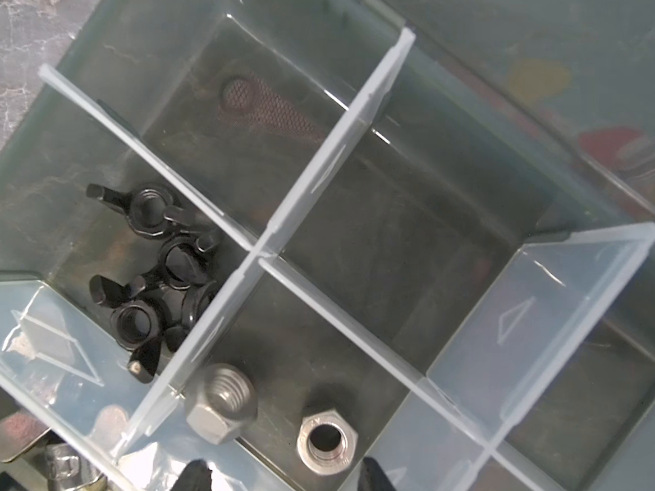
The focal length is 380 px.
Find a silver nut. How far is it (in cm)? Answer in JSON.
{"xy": [325, 437], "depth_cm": 14.6}
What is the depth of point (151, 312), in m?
0.14
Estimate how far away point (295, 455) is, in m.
0.15
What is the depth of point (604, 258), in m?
0.10
